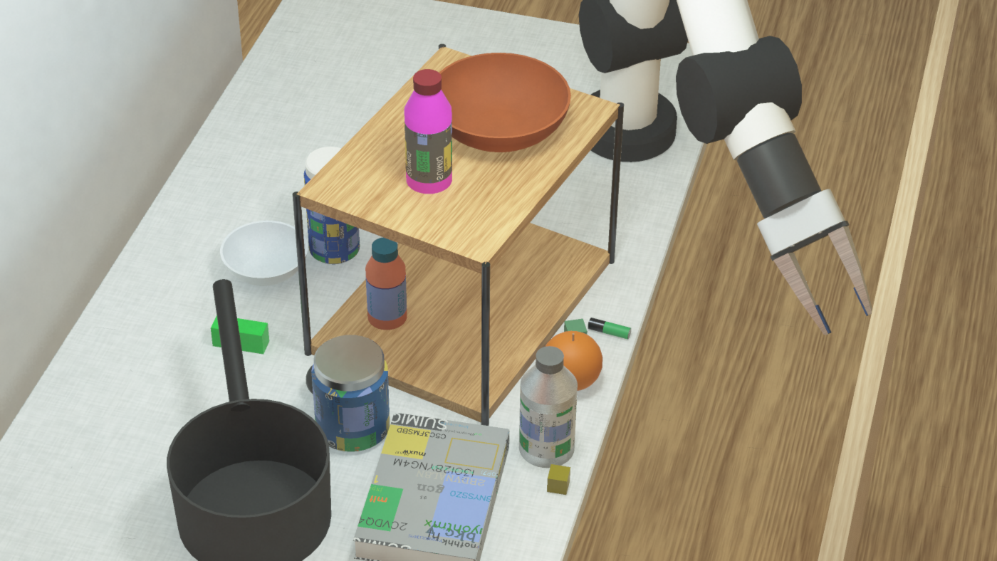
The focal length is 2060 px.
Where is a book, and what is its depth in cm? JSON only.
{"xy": [432, 491], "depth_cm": 220.5}
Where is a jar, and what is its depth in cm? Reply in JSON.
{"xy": [351, 392], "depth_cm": 222.4}
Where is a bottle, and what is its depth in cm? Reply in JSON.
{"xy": [428, 135], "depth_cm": 219.2}
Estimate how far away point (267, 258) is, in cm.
252.3
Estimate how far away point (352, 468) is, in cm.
226.9
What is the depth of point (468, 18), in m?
2.915
